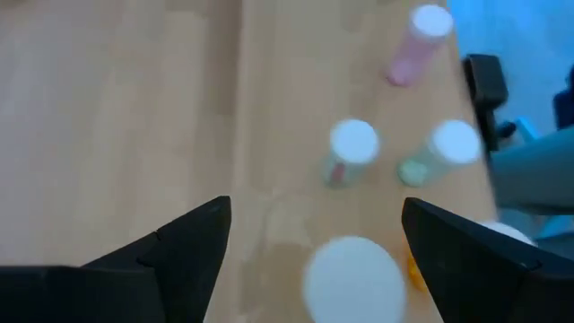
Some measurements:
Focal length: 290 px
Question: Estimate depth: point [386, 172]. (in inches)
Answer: 8.7 in.

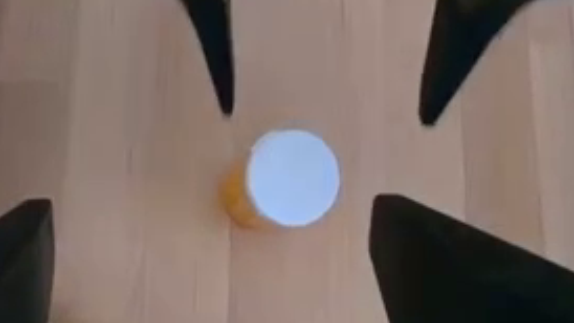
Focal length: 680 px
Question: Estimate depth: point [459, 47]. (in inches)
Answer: 10.1 in.

